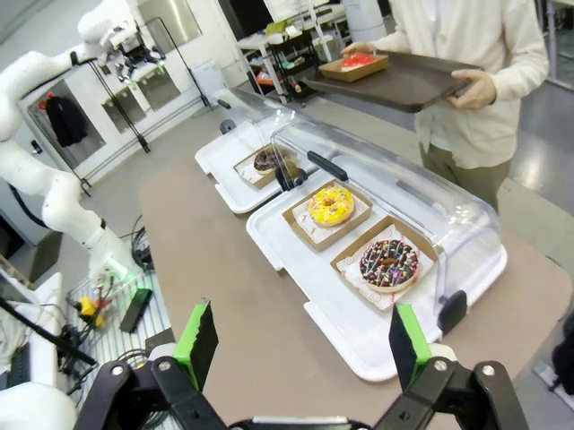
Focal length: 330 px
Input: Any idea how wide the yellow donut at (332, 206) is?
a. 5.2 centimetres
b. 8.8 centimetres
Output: b
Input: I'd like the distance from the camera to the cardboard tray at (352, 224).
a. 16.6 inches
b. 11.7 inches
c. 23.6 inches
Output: c
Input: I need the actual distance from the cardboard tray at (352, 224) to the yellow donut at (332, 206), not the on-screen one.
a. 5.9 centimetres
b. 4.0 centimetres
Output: a
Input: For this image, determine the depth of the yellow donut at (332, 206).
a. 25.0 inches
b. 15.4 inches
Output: a
